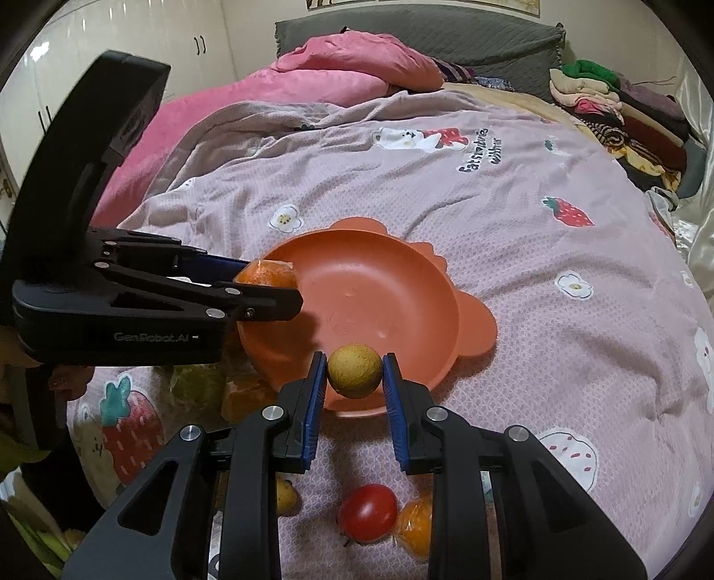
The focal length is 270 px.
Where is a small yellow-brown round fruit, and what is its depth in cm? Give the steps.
Location: (355, 370)
Endpoints: (355, 343), (355, 399)
Span in pixels = 399 − 343 = 56 px
Physical span ≈ 2.4 cm
Distance from the camera = focal length × physical span ÷ span in pixels = 270 × 2.4 ÷ 56 = 11.6 cm
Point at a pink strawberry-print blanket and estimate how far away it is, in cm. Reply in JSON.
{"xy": [491, 223], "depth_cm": 22.1}
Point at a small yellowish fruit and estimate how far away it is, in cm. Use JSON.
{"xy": [286, 495], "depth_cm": 11.0}
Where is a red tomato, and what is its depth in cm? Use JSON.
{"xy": [368, 513], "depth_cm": 9.6}
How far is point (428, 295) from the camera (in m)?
0.177
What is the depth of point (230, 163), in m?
0.374
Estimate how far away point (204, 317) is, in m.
0.077
